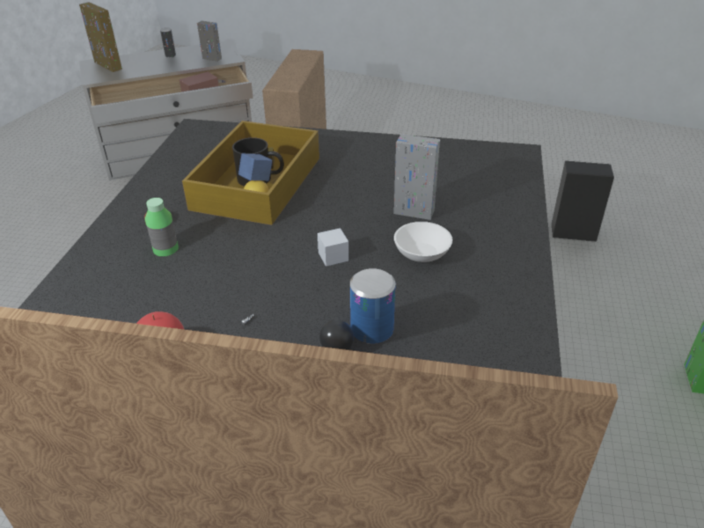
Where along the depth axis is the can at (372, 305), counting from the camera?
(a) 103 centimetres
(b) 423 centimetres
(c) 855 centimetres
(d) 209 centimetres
(a)
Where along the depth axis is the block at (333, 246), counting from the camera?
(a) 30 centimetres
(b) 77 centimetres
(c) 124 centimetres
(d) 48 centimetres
(c)
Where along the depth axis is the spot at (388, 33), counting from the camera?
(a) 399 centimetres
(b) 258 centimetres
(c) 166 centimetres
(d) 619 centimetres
(a)
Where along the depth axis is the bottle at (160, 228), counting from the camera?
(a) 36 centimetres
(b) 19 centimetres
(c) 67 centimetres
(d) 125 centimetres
(d)
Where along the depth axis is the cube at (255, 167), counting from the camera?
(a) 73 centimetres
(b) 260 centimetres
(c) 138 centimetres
(c)
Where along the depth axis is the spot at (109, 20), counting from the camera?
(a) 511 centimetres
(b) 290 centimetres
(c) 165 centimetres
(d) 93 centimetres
(b)
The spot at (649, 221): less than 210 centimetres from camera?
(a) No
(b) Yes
(a)
